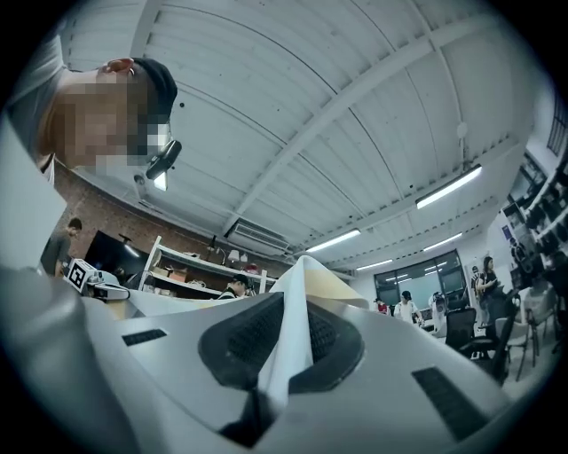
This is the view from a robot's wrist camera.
Am I right that point (x=385, y=140) is closer to the camera than point (x=369, y=243), or not? Answer yes or no. -> Yes.
Am I right that point (x=216, y=277) is closer to the camera than point (x=390, y=132), or not? Answer yes or no. -> No.
Am I right that point (x=311, y=121) is closer to the camera than point (x=250, y=144), or not? Answer yes or no. -> Yes.
Guess how far point (x=391, y=133) is from the lens. I need it in m. Roughly is fine. -> 1.1 metres.
what is distance between point (x=391, y=133) and point (x=311, y=121)
I need it in m. Roughly is fine. -> 1.0 metres.
how far apart point (x=216, y=277) and point (x=390, y=132)
I need it in m. Roughly is fine. -> 3.8 metres.
